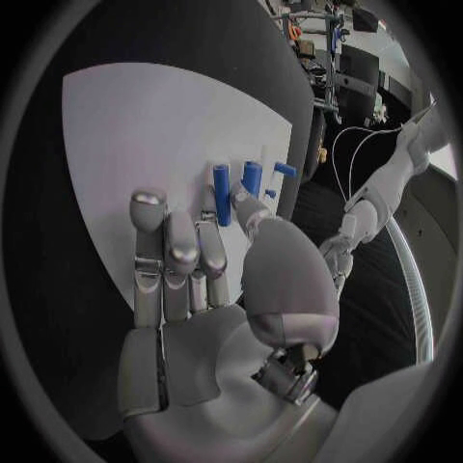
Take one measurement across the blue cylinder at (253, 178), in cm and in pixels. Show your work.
Real span ≈ 2.2 cm
Opposite edges: (243, 177), (261, 180)
Span in the image = √((261 − 243)² + (180 − 177)²) = 18 px
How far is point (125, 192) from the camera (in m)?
0.078
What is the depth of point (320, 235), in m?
1.174
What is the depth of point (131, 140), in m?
0.068
